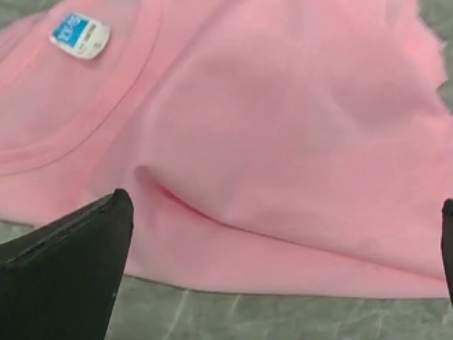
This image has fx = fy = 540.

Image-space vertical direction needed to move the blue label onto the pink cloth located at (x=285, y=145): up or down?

Down

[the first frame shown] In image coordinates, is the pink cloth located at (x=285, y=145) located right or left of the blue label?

Right

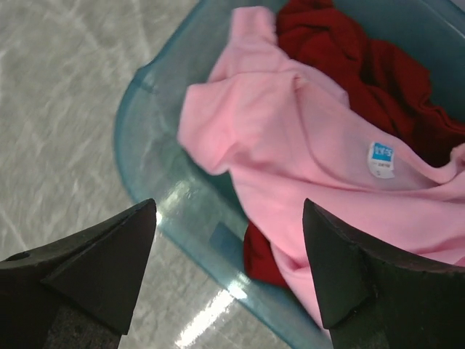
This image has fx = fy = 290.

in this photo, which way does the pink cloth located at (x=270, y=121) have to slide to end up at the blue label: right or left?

Right

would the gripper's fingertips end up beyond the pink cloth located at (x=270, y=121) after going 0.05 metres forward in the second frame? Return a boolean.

False

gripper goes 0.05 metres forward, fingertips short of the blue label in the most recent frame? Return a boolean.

True

